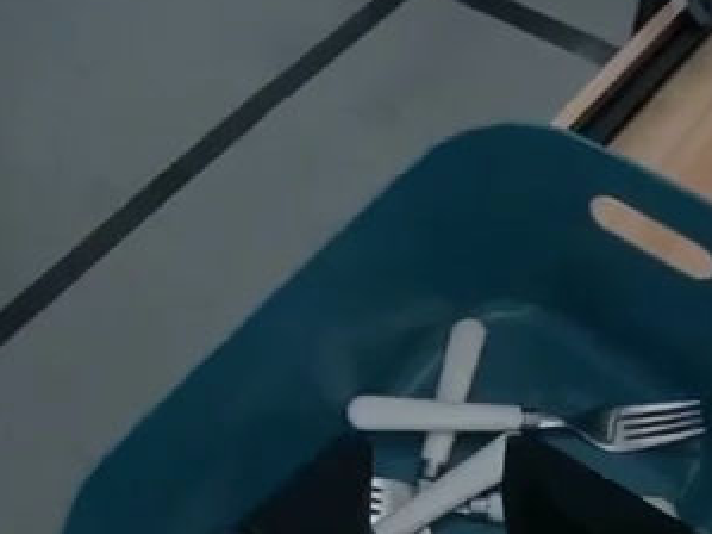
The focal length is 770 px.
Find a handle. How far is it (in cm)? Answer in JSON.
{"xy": [379, 411], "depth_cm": 38.1}
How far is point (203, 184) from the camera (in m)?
1.667
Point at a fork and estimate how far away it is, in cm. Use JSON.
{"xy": [617, 427], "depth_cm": 37.7}
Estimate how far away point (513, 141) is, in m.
0.344
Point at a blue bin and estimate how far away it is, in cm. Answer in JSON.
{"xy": [479, 241], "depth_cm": 38.9}
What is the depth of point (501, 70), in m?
1.724
